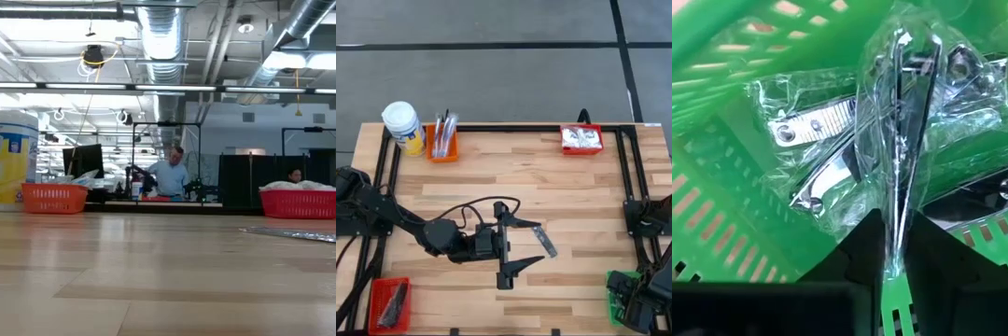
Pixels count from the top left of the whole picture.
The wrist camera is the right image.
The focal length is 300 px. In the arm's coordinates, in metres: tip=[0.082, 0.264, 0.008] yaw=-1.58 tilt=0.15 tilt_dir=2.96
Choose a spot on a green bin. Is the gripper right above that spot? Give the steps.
Green bin: pixel (678, 84)
Spot straight below the gripper: (893, 201)
Offset right in the picture ~ -0.050 m
Offset up in the picture ~ 0.055 m
Picture right, in the arm's axes = (cos(yaw), sin(yaw)) = (cos(-1.58), sin(-1.58)) = (-0.009, -1.000)
Picture up, in the arm's axes = (-sin(yaw), cos(yaw)) = (1.000, -0.009)
Move = offset right * picture right + offset up * picture up = -0.050 * (-0.009, -1.000) + 0.055 * (1.000, -0.009) = (0.055, 0.050) m
Target = tip + move = (0.082, 0.264) + (0.055, 0.050) = (0.137, 0.314) m
Length of the move = sqrt(0.055**2 + 0.050**2) = 0.074 m
Lined up (within 0.02 m)? 0.074 >= 0.02, so no
